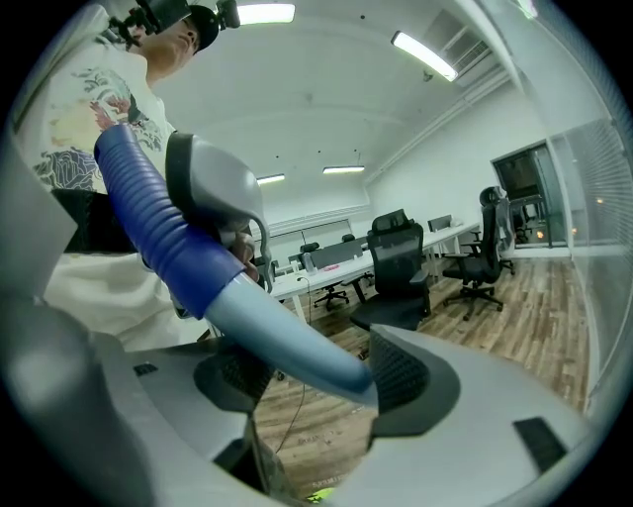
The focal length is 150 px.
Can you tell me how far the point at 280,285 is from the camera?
1705 millimetres

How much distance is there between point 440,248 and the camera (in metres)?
3.60

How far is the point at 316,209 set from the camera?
537.6cm

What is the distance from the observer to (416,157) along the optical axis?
332.5 centimetres

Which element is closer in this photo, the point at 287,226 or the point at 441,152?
the point at 441,152

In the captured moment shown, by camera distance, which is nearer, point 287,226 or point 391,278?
point 391,278

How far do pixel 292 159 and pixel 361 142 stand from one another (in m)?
2.16

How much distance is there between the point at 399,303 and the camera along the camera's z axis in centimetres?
123.2

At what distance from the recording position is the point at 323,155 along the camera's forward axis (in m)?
4.25

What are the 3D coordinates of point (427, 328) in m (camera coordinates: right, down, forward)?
(1.268, 0.880, 1.406)

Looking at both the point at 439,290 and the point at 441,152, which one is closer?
the point at 439,290

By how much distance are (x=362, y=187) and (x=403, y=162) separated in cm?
209.6

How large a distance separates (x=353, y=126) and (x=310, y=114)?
1.25m

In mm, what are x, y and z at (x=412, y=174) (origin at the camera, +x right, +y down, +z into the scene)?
(2747, -2269, 3661)

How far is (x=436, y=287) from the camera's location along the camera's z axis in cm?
223.2

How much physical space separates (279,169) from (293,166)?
0.46 meters

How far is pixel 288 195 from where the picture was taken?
506.3 centimetres
